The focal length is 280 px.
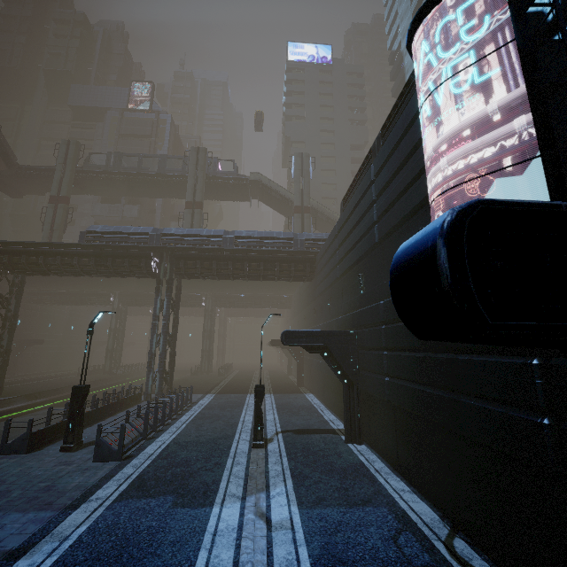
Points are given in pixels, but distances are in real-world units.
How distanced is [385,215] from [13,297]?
31550 millimetres

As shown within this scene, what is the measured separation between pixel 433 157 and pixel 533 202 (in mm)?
6489

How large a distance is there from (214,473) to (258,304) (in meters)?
34.7

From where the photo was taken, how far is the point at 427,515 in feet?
23.8

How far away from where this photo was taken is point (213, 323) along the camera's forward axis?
149 ft

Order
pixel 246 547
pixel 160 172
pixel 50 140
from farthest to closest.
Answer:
pixel 50 140 → pixel 160 172 → pixel 246 547

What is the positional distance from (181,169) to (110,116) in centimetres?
2902

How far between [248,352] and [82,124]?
209 feet

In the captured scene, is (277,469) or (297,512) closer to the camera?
(297,512)

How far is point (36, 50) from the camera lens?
69.9m

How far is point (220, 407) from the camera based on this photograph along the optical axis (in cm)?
1989

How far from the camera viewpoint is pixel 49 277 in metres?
34.0

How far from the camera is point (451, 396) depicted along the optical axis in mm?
6758

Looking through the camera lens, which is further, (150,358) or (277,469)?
(150,358)

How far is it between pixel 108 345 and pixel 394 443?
42899 millimetres

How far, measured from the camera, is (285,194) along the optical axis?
3997cm

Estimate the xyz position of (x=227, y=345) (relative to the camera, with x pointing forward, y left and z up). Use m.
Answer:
(79.19, 15.71, -17.45)

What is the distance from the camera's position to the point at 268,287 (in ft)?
127

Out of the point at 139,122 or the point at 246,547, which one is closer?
the point at 246,547

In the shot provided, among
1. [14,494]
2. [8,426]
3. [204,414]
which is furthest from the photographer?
[204,414]

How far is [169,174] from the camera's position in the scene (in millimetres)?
38750

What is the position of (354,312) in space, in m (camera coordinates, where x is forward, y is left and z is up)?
(13.98, -3.52, -1.42)

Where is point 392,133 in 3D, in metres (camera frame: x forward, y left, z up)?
(10.18, -3.93, 5.39)
